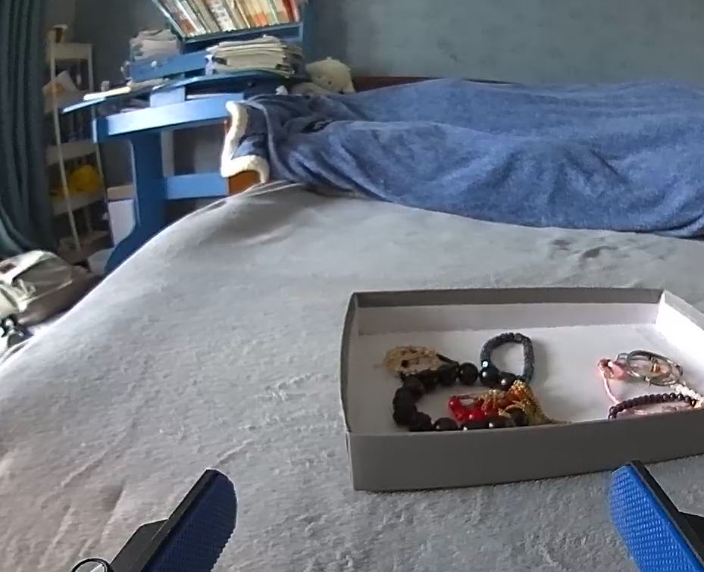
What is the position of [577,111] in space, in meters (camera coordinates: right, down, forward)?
(0.552, -0.464, 1.039)

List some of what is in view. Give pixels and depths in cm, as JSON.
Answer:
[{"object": "shallow grey box lid", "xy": [546, 455], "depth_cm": 19.9}, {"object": "blue blanket", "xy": [539, 160], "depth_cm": 91.9}]

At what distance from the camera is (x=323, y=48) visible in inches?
66.40

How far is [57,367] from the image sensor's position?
321 mm

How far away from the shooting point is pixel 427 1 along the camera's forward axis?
1.563 meters

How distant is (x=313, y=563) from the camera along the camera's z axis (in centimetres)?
17.1

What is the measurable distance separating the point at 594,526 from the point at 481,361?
0.164 metres

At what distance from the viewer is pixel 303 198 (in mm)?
961

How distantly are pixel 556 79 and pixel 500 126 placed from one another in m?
0.761

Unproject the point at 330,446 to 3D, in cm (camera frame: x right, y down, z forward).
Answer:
(-1.4, 8.8, 24.7)

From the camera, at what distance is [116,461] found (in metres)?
0.234

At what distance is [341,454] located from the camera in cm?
24.0

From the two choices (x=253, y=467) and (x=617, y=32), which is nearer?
(x=253, y=467)

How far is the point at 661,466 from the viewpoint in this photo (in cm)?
20.2

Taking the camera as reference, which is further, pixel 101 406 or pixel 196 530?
pixel 101 406

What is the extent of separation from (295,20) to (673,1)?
151.8cm

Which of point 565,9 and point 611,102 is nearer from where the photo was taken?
point 611,102

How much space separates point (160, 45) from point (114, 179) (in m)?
0.668
